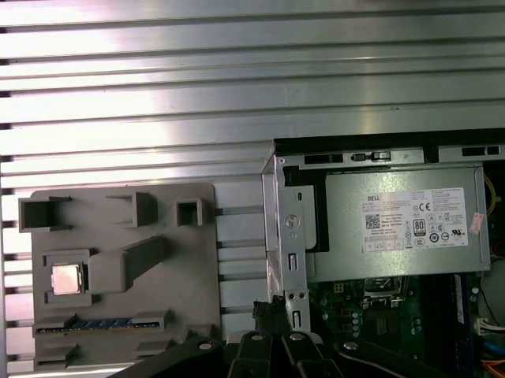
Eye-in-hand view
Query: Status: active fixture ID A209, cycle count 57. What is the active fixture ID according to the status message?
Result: A209
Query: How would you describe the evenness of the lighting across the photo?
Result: Uneven, with bright glare
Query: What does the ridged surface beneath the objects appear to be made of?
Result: Metal, likely aluminium
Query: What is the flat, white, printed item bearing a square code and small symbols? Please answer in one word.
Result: Label
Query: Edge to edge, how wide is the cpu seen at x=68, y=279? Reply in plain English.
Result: In reality, the cpu seen at x=68, y=279 is 3.4 cm wide.
